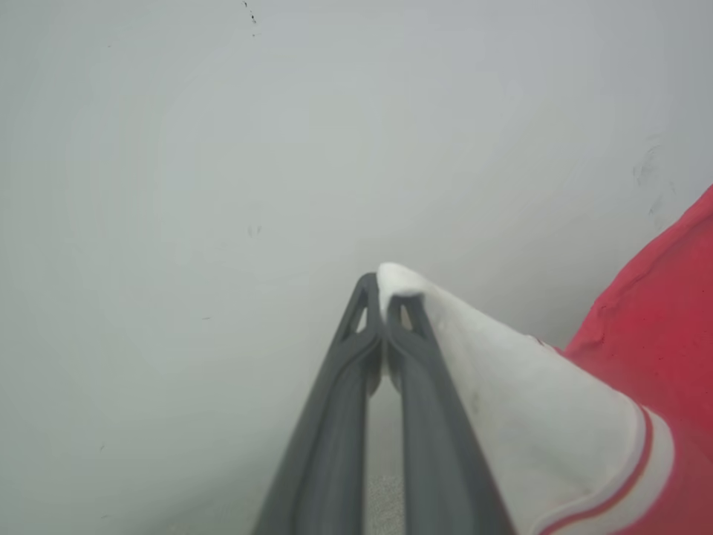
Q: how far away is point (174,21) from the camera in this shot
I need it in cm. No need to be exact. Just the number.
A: 44
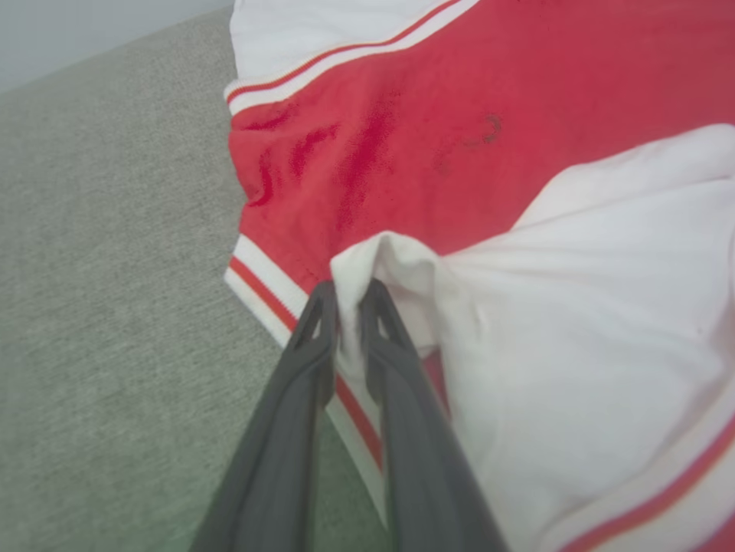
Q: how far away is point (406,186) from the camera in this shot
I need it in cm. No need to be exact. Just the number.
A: 13
